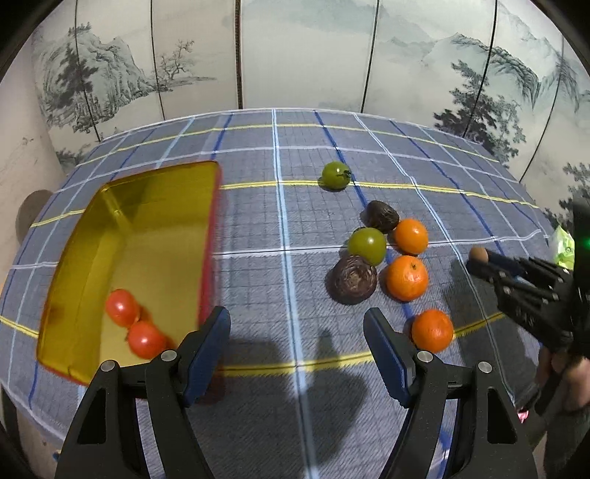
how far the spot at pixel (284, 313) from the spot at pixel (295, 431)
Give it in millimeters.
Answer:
96
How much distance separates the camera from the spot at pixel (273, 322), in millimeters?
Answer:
173
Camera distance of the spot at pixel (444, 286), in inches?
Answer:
7.8
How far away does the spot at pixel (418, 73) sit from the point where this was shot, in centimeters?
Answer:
63.0
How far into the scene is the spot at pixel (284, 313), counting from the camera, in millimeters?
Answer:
178
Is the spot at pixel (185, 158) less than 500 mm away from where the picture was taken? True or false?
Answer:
true
